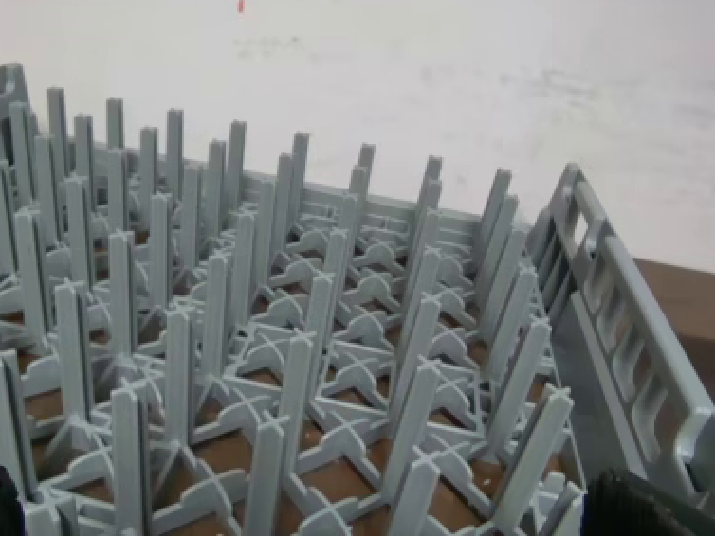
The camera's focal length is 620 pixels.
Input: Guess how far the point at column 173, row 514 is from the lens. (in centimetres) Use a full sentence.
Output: In camera coordinates, the point at column 173, row 514 has a depth of 25.6 centimetres.
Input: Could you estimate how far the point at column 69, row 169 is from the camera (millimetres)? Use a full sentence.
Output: The point at column 69, row 169 is at a depth of 527 millimetres.
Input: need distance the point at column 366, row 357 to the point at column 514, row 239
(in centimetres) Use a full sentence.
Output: The direct distance between the point at column 366, row 357 and the point at column 514, row 239 works out to 11.8 centimetres.
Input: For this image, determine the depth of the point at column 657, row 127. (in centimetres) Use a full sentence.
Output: The distance between the lens and the point at column 657, row 127 is 56.2 centimetres.
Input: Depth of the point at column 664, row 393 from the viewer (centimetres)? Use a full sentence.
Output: Measured from the camera, the point at column 664, row 393 is 27.6 centimetres away.
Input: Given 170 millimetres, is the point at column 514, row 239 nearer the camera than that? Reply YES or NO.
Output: NO
